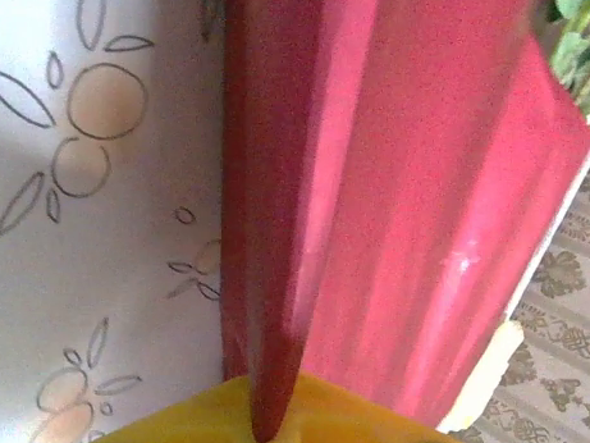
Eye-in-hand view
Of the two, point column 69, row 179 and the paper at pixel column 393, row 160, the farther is the paper at pixel column 393, row 160.
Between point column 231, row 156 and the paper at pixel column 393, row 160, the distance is 2.3 inches.
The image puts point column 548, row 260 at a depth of 28.6 inches.
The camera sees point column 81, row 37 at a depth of 2.4 inches.
